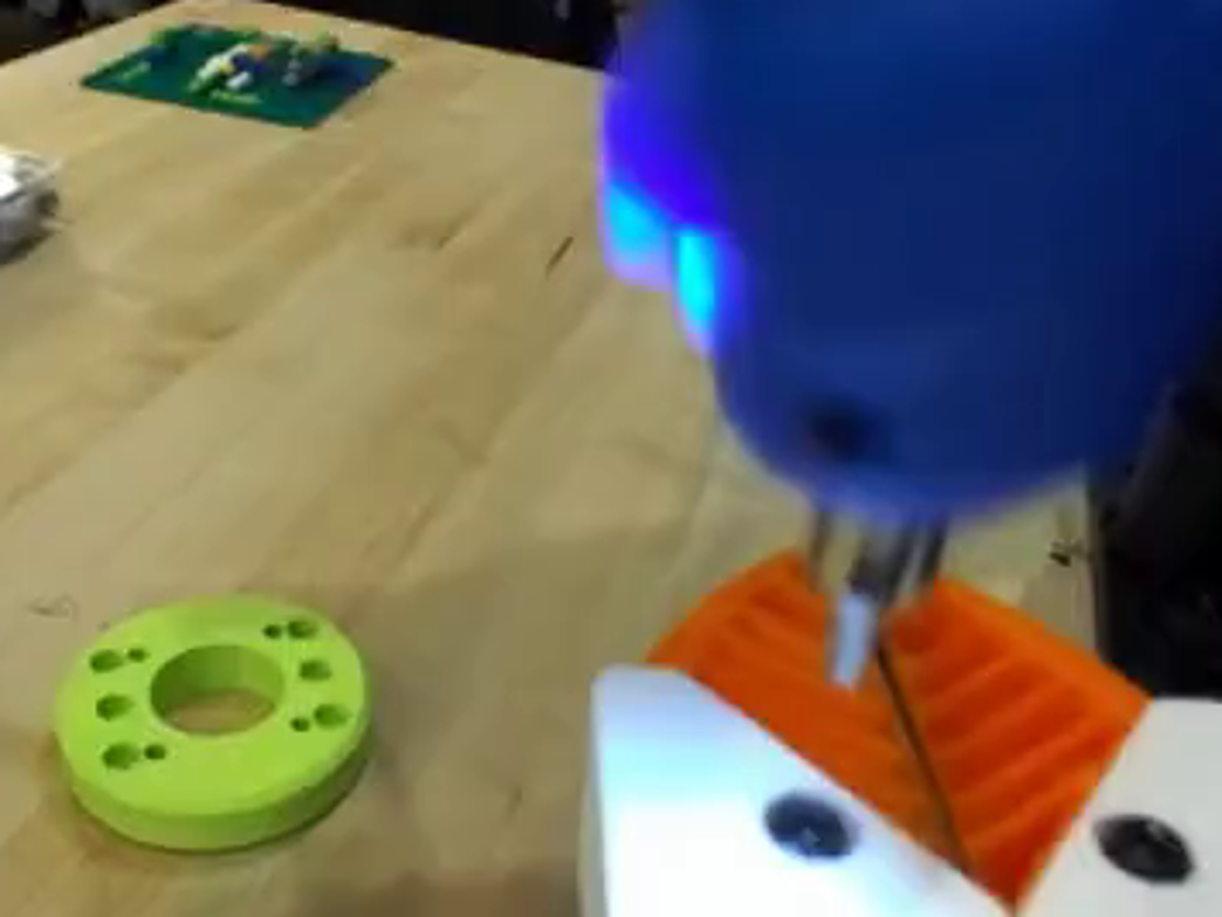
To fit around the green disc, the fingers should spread 8.6 cm.
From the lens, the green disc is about 34.8 cm away.
